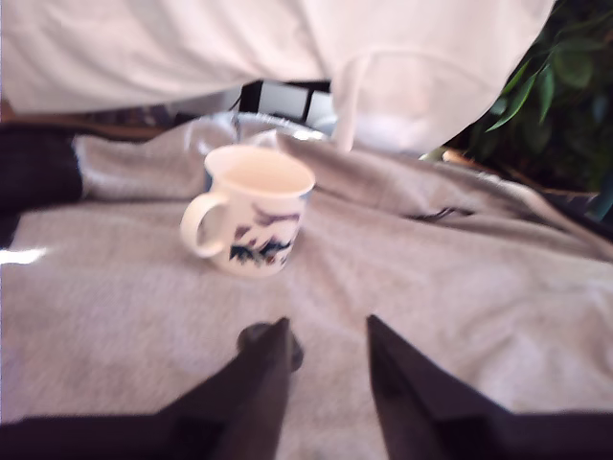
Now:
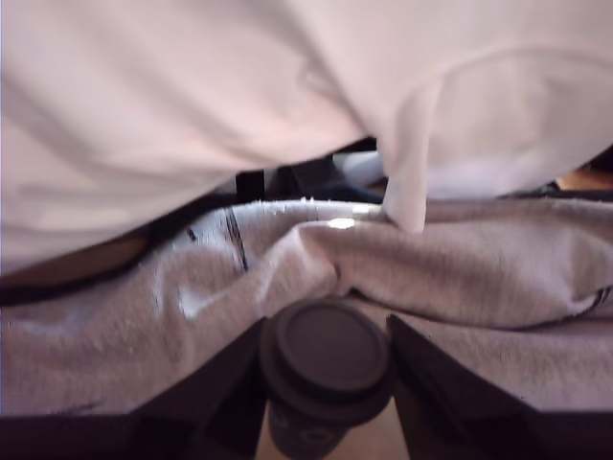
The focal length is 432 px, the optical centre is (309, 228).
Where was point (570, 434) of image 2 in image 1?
on the gripper
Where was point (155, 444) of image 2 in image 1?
on the gripper
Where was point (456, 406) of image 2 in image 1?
on the gripper
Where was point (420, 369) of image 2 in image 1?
on the gripper
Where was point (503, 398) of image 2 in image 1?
on the gripper
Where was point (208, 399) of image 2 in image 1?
on the gripper
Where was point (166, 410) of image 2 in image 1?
on the gripper
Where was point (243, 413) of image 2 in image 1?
on the gripper
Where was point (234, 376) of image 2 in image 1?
on the gripper
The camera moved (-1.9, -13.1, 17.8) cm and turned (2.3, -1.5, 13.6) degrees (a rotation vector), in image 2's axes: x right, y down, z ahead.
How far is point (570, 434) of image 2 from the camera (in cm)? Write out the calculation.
In image 1: it moves with the camera, so can't triangulate
Depth by eye ≈ 5.3 cm
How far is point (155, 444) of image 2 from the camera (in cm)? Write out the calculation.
In image 1: it moves with the camera, so can't triangulate
Depth by eye ≈ 6.2 cm
